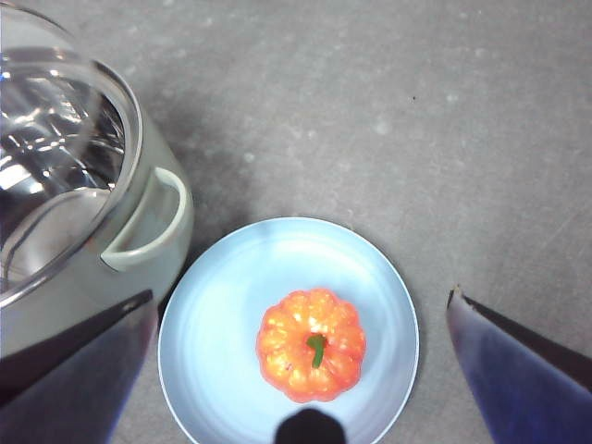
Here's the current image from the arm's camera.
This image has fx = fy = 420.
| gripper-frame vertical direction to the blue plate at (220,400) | down |
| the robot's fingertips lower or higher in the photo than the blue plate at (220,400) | higher |
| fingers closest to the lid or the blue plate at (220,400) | the blue plate |
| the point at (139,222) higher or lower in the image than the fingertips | higher |
